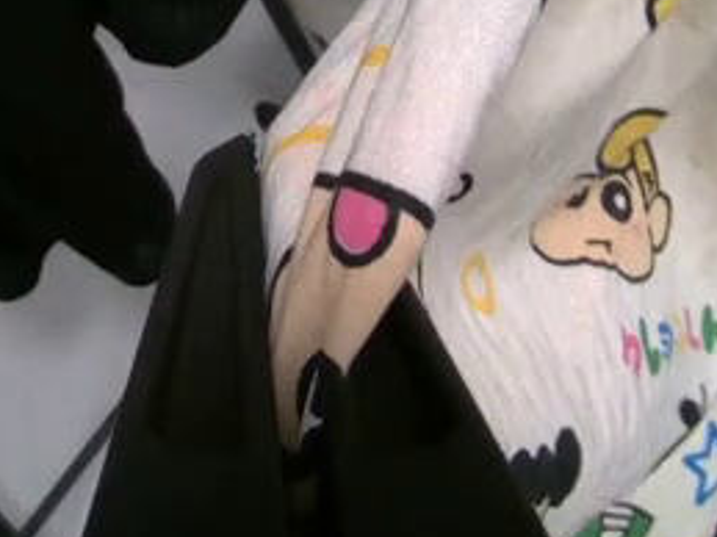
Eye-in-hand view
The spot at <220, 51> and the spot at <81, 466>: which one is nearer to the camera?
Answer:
The spot at <81, 466>
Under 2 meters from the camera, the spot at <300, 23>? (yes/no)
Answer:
Yes
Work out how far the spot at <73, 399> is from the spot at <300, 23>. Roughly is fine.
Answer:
Roughly 0.7 meters
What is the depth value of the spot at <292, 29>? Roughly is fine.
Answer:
Roughly 1.0 meters
